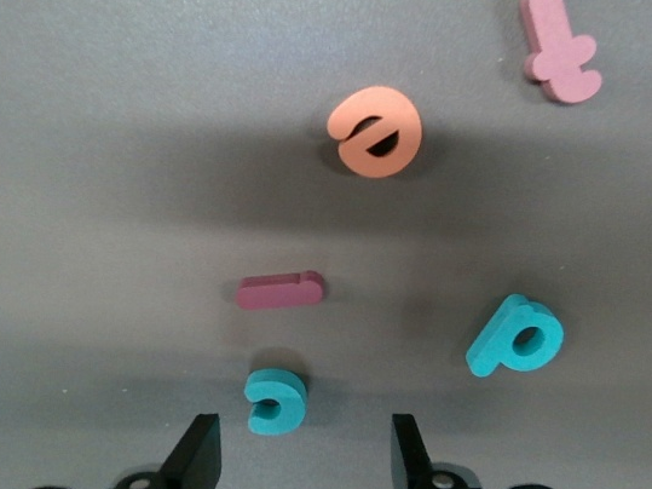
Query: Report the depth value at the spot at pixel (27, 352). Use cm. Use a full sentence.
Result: In this image, the depth of the spot at pixel (27, 352) is roughly 16.5 cm.
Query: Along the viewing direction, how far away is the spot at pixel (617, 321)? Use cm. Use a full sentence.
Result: The camera is separated from the spot at pixel (617, 321) by 16.4 cm.
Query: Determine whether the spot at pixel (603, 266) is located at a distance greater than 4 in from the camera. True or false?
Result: true
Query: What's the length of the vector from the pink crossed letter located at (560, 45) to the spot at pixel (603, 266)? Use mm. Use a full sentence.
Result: The straight-line distance between the pink crossed letter located at (560, 45) and the spot at pixel (603, 266) is 75 mm.
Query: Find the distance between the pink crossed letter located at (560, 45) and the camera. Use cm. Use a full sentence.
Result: From where the picture was taken, the pink crossed letter located at (560, 45) is about 12.6 cm away.
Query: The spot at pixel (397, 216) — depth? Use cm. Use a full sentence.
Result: The z-distance from the camera to the spot at pixel (397, 216) is 15.0 cm.
